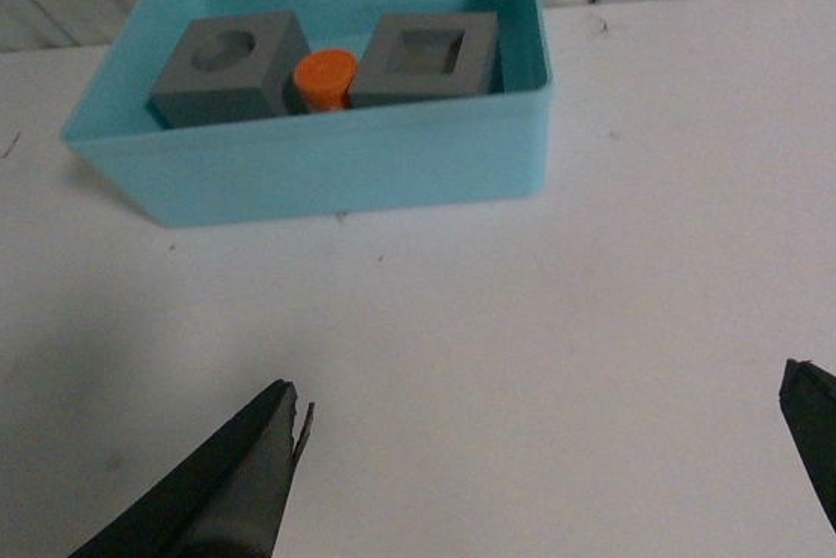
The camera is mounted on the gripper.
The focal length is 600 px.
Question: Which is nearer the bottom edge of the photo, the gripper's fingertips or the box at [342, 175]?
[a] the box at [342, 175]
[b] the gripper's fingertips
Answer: b

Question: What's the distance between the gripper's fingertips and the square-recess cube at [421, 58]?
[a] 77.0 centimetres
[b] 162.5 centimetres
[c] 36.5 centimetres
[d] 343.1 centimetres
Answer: c

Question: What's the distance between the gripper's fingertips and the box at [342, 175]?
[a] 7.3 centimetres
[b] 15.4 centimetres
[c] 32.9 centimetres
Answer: c

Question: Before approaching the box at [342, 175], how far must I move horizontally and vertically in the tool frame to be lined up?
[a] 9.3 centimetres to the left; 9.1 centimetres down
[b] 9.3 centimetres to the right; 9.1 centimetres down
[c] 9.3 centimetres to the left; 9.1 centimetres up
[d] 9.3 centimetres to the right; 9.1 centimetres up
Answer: a

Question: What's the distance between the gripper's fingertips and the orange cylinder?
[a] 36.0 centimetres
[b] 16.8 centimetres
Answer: a

